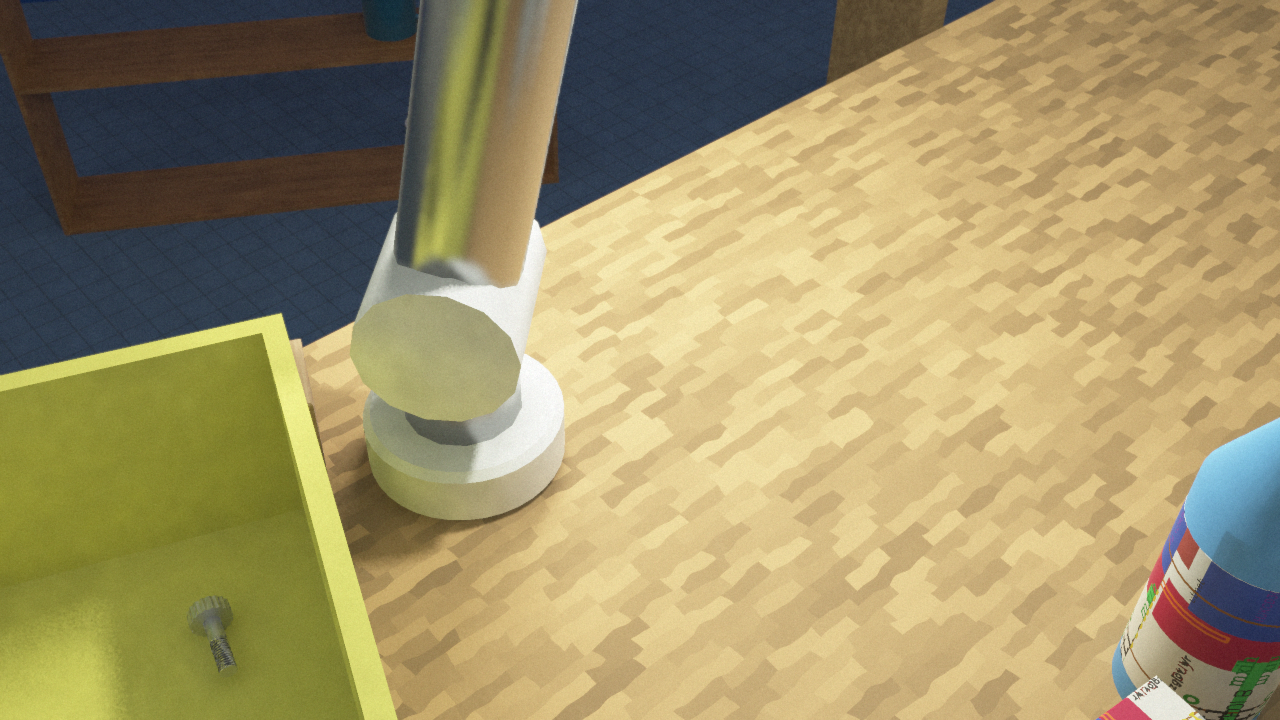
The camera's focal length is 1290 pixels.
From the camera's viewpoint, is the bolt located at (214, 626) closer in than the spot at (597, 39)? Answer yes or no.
Yes
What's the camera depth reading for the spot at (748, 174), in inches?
34.3
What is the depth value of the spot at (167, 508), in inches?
24.0
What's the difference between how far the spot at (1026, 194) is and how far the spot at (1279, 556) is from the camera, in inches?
15.2
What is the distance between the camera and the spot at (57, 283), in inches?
85.3
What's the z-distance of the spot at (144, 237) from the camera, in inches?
89.1
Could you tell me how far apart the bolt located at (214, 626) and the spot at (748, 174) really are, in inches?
18.3
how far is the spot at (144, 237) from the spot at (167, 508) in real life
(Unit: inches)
70.9
